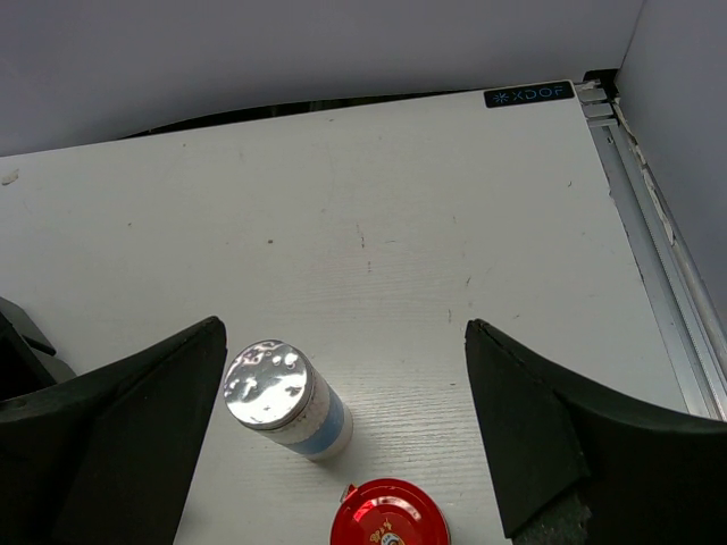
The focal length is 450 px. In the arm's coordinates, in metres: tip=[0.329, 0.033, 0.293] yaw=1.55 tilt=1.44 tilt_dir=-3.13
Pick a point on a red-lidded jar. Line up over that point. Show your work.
Red-lidded jar: at (389, 517)
Going straight down, the gripper lands at: (415, 466)
Offset right in the picture ~ -0.005 m
Offset up in the picture ~ -0.048 m
Picture right, in the arm's axes = (cos(yaw), sin(yaw)) = (cos(1.55), sin(1.55)) = (0.021, 1.000)
Picture up, in the arm's axes = (-sin(yaw), cos(yaw)) = (-1.000, 0.021)
Move = offset right * picture right + offset up * picture up = -0.005 * (0.021, 1.000) + (-0.048) * (-1.000, 0.021) = (0.048, -0.006) m
Goal = tip + move = (0.329, 0.033) + (0.048, -0.006) = (0.377, 0.027) m
Distance to move = sqrt(0.048**2 + (-0.006)**2) = 0.048 m
Lined up before moving (within 0.02 m)? 0.048 >= 0.02, so no
